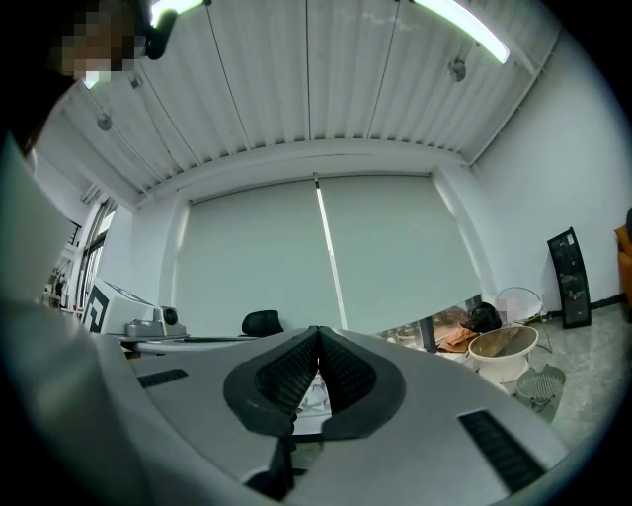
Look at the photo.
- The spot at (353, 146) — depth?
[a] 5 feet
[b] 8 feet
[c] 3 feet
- [a] 5 feet
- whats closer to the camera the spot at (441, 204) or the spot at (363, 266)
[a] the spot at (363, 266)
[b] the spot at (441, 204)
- [a] the spot at (363, 266)
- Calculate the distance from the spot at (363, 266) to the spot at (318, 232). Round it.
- 2 feet
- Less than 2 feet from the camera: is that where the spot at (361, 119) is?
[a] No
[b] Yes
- [a] No
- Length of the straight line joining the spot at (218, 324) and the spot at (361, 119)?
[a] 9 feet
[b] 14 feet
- [a] 9 feet
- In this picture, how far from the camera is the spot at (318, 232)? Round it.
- 5 feet
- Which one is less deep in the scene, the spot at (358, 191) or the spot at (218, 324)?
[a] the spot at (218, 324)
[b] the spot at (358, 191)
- [a] the spot at (218, 324)
